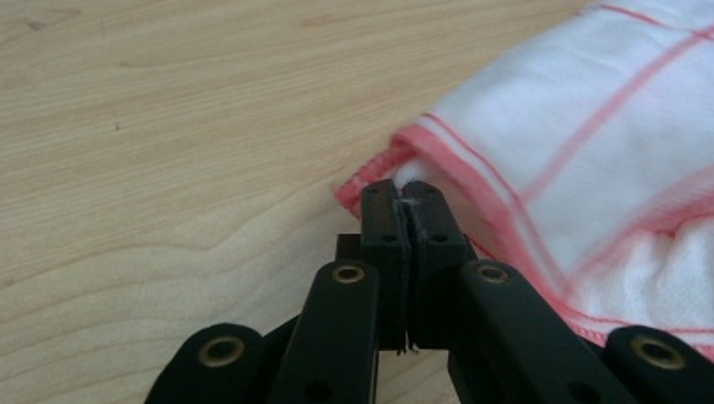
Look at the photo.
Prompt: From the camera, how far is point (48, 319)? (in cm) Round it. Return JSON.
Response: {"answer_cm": 13}

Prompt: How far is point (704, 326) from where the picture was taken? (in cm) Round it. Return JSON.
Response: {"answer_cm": 10}

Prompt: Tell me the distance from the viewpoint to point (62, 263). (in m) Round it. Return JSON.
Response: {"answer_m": 0.14}

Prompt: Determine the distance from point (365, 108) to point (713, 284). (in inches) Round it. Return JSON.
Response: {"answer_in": 5}

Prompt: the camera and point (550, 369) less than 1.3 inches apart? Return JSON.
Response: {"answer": false}

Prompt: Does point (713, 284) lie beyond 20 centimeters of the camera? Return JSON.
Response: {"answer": false}

